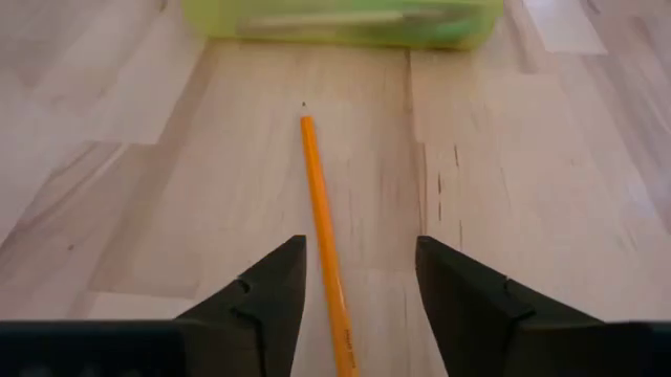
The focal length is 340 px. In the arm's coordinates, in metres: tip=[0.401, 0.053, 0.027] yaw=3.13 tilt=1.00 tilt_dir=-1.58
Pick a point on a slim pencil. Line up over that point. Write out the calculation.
Slim pencil: pixel (323, 241)
Going straight down, the gripper lands at: (359, 289)
Offset right in the image ≈ -0.014 m
Offset up in the image ≈ 0.020 m
Image right, in the arm's axes = (cos(yaw), sin(yaw)) = (cos(3.13), sin(3.13)) = (-1.000, 0.012)
Image up, in the arm's axes = (-sin(yaw), cos(yaw)) = (-0.012, -1.000)
Move = offset right × image right + offset up × image up = -0.014 × (-1.000, 0.012) + 0.020 × (-0.012, -1.000) = (0.014, -0.020) m
Target = tip + move = (0.401, 0.053) + (0.014, -0.020) = (0.415, 0.033) m
Distance to move = √(0.014² + (-0.020)²) = 0.024 m
Lined up already (within 0.02 m)? 0.024 ≥ 0.02, so no
